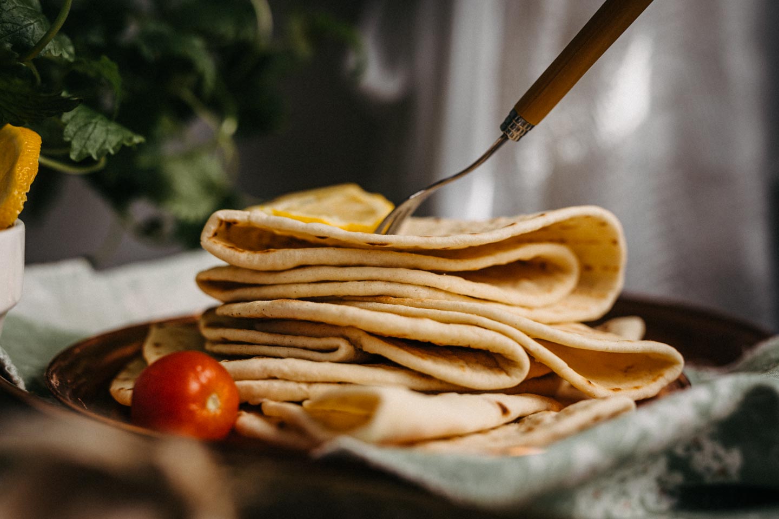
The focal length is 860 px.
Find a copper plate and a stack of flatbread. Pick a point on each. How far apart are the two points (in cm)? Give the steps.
Copper plate: at (121, 345), depth: about 30.9 cm
Stack of flatbread: at (425, 331), depth: about 25.0 cm
Difference in the image plane: about 10.8 cm
Depth difference = 30.9 - 25.0 = 5.9 cm
Straight-line distance = sqrt(difference in the image plane^2 + depth difference^2) = sqrt(10.8^2 + 5.9^2) = 12.3 cm
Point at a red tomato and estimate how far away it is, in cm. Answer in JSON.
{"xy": [186, 396], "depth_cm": 24.0}
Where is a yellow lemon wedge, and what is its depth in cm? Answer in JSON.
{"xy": [332, 206], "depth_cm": 32.5}
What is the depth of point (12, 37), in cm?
26.3
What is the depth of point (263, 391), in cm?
25.5
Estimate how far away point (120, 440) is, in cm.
21.4
